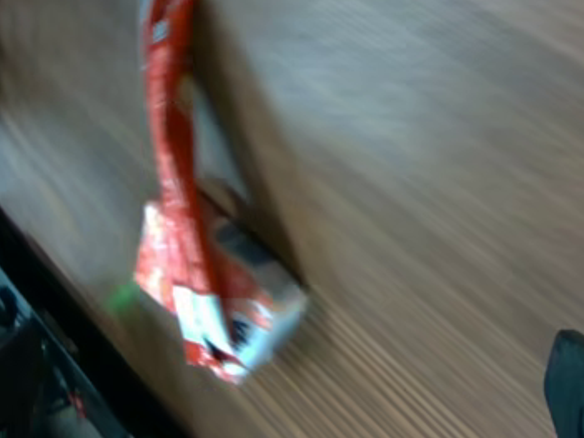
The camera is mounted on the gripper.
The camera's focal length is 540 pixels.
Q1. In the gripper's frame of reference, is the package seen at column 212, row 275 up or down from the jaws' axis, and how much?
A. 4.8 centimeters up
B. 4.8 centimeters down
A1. B.

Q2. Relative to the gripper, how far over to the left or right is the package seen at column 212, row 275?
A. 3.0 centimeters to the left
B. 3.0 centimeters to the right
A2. A.

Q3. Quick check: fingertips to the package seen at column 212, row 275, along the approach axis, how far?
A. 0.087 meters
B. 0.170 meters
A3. A.

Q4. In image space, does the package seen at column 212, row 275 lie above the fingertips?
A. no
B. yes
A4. B.

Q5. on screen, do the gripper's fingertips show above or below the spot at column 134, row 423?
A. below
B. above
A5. B.

